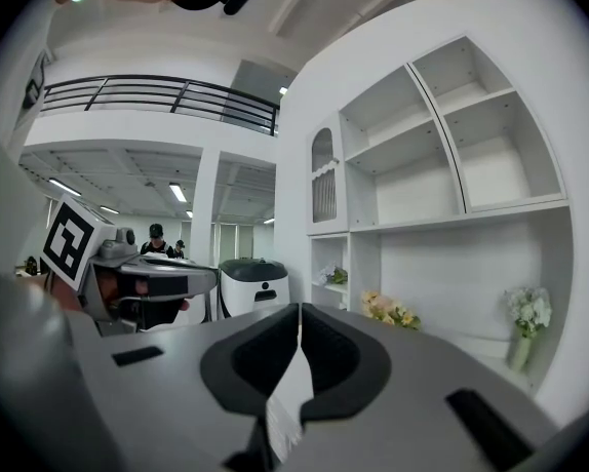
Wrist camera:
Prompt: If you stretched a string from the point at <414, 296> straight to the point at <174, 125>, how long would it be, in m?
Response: 2.811 meters

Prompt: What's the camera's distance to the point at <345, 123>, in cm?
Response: 68.2 centimeters

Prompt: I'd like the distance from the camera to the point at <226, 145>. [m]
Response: 1.785 meters

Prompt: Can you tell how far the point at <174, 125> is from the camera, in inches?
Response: 56.5 inches

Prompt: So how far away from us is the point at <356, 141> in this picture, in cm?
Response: 71.4 centimeters

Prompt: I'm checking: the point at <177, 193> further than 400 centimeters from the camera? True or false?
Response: False

